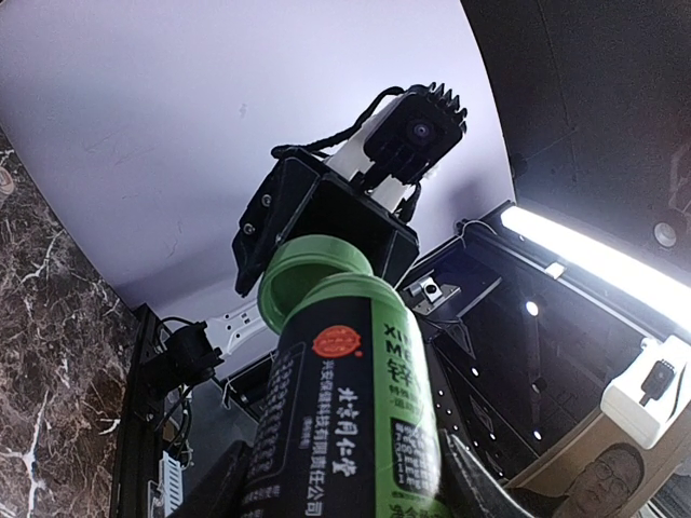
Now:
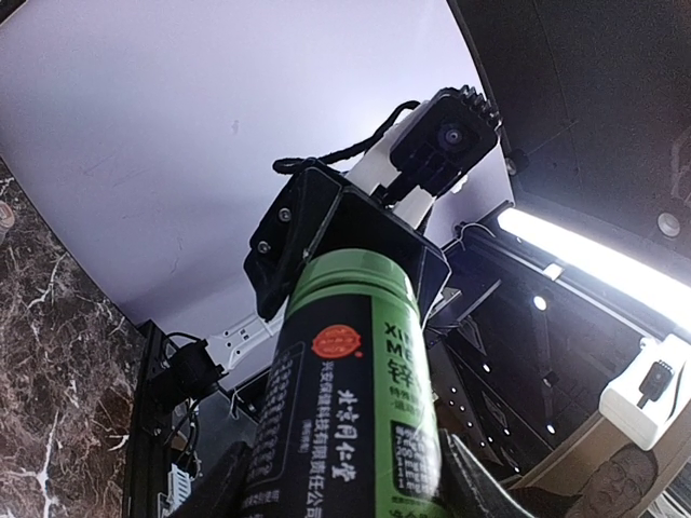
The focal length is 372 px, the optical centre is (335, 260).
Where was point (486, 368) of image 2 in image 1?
[475, 372]
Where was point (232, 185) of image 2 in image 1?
[236, 169]
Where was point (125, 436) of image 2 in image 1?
[116, 420]
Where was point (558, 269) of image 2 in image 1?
[560, 268]
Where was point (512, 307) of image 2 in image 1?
[504, 312]
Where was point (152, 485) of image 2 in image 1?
[143, 472]
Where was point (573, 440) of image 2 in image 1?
[564, 443]
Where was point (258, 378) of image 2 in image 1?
[252, 368]
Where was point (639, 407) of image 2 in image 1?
[642, 405]
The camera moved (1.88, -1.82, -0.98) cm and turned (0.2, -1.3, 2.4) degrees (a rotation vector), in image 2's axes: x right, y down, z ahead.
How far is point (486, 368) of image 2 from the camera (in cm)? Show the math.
In image 1: (475, 372)
Lens distortion: too large to triangulate
Depth by eye ≈ 535.6 cm
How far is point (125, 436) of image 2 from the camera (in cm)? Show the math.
In image 1: (116, 420)
Lens distortion: too large to triangulate
Depth by eye ≈ 42.9 cm
